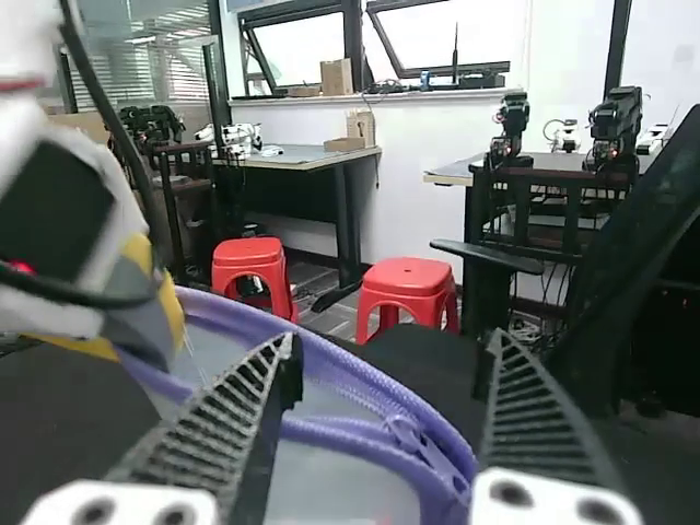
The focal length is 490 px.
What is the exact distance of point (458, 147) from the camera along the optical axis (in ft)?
7.16

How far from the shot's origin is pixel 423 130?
7.459 feet

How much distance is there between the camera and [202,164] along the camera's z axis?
2.23 meters

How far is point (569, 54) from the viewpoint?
1849 millimetres

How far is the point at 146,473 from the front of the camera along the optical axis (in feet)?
0.27

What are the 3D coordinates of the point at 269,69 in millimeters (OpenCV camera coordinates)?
(-517, -1116, 2852)

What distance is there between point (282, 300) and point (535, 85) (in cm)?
129.8

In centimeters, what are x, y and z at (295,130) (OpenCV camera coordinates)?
(-35.1, -73.2, 272.8)

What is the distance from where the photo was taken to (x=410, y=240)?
2.47 m

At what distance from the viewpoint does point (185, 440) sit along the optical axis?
0.09 metres

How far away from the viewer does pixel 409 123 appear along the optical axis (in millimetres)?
2309

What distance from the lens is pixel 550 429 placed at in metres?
0.09

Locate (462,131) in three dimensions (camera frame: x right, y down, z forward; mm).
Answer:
(449, -574, 2158)

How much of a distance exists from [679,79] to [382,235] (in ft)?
4.63
